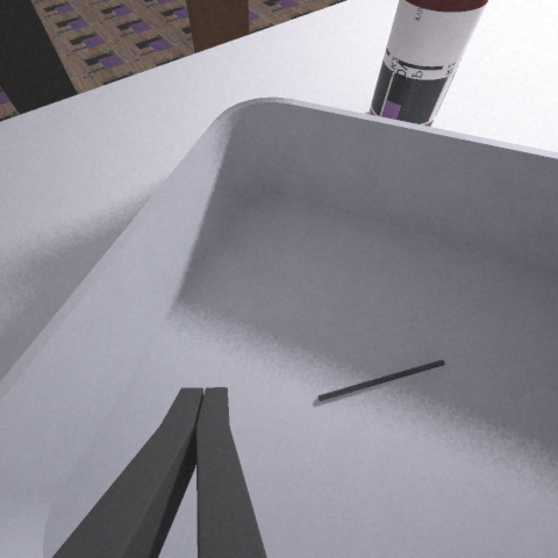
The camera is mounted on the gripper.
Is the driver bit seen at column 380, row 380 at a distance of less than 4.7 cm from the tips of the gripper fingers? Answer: No
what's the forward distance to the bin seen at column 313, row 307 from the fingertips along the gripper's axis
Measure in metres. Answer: Looks like 0.10 m.
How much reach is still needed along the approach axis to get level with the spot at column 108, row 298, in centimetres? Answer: Around 4 cm forward.
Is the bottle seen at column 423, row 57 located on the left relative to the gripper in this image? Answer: No
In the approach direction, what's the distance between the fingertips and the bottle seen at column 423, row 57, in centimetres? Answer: 17 cm or so.
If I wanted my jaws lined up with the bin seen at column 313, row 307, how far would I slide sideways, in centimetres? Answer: I'd say 5 cm to the right.
